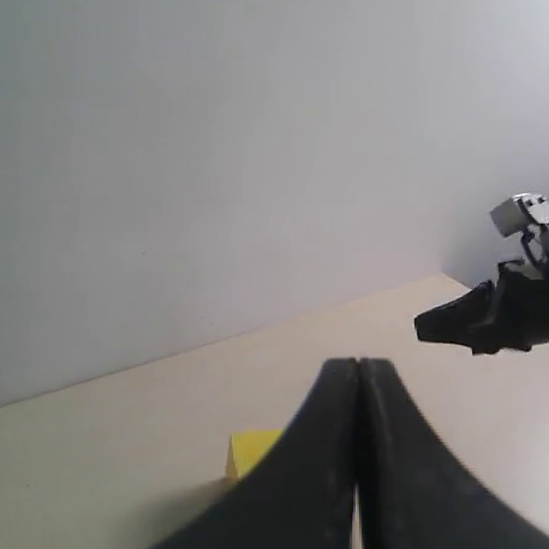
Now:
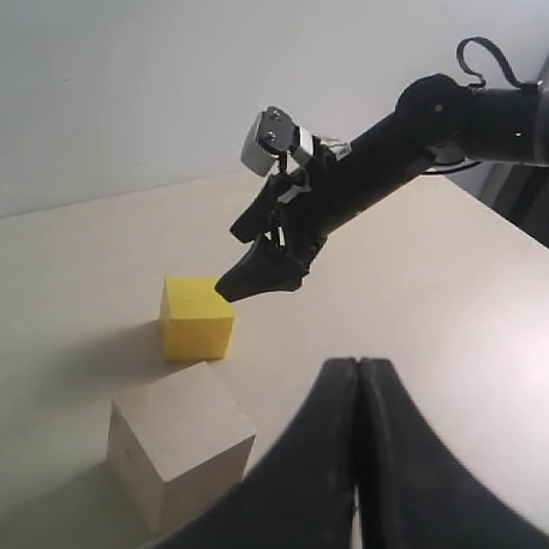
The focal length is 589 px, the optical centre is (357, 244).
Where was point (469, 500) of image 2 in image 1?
on the gripper
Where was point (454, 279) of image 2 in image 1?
[521, 415]
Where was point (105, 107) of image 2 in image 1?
[176, 272]
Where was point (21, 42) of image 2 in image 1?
[106, 225]
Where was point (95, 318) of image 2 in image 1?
[166, 480]
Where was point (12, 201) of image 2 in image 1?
[92, 365]
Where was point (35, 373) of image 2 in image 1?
[109, 541]
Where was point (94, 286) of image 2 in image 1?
[165, 446]
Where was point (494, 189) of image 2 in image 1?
out of view
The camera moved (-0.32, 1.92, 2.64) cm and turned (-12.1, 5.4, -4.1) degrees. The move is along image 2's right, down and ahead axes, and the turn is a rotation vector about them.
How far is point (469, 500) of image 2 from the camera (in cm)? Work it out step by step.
Match in image 1: it moves with the camera, so can't triangulate
Depth by eye ≈ 7.0 cm
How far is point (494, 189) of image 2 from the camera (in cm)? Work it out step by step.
Match in image 1: out of view, so can't triangulate
Depth by eye ≈ 166.3 cm
